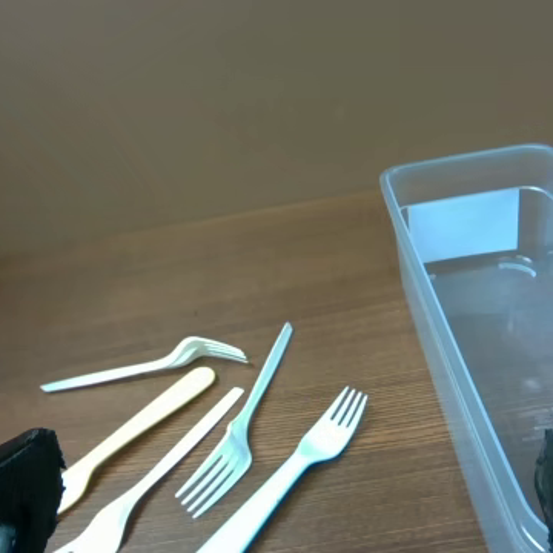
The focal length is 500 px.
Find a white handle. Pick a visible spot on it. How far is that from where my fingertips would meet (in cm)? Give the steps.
Where the fingertips would meet: at (297, 454), depth ≈ 9.5 cm
White handle: at (197, 381), depth ≈ 36.7 cm
Ahead = object depth - fingertip depth = 36.7 - 9.5 = 27.2 cm
Right of the fingertips ≈ -7.6 cm
Down from the fingertips ≈ 4.2 cm
Distance = √(ahead² + right² + down²) = √(27.2² + (-7.6)² + 4.2²) = 28.6 cm
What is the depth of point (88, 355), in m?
0.426
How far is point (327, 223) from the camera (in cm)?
55.4
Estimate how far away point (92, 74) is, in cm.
53.2
